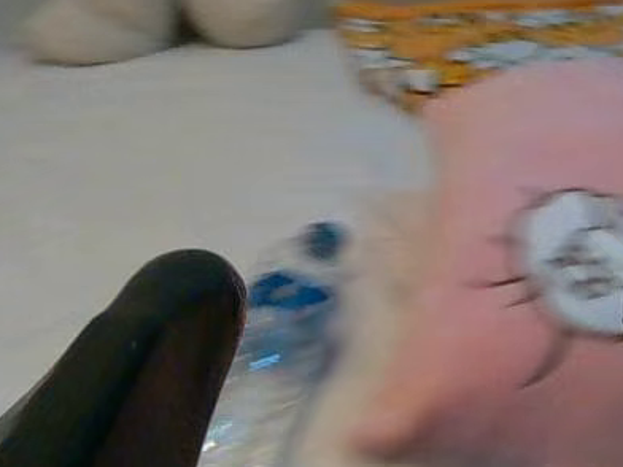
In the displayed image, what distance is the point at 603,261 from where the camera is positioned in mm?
254

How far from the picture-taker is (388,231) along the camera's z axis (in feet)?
1.751

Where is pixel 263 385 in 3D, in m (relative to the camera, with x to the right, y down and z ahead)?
(-0.027, 0.087, 0.379)

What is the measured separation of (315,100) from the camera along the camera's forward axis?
2.852ft

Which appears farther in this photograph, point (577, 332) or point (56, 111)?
point (56, 111)

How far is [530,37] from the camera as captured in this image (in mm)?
1029

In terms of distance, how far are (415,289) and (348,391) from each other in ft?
0.356

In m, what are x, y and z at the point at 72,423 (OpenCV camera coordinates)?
(-0.022, 0.018, 0.064)

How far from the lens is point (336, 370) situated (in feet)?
1.278

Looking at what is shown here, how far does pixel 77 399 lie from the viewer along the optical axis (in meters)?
0.066

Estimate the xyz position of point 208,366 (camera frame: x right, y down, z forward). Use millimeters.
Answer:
(-14, 19, 93)

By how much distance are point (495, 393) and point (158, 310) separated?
18.1 cm

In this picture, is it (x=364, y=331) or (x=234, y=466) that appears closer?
(x=234, y=466)

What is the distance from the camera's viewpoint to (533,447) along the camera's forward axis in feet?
0.751

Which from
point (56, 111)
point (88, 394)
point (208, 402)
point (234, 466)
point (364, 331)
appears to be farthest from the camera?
point (56, 111)

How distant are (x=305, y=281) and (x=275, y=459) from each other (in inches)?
3.98

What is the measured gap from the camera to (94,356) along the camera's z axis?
73 mm

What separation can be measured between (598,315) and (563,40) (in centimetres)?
89.0

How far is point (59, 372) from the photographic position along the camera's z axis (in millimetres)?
72

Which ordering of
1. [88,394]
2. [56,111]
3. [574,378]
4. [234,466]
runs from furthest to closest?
[56,111]
[234,466]
[574,378]
[88,394]

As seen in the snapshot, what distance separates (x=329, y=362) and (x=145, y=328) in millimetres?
328

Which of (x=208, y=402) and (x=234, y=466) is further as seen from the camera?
(x=234, y=466)

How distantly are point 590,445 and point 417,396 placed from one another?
65mm
